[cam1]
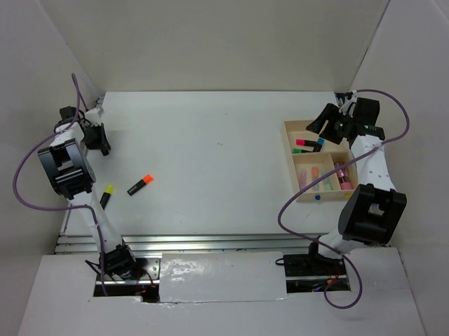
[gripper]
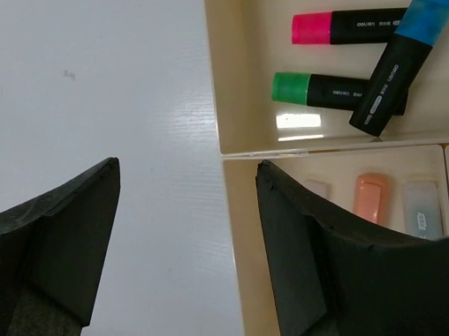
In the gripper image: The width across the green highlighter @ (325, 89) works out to 2.7 cm.
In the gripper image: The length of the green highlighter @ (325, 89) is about 7.2 cm.
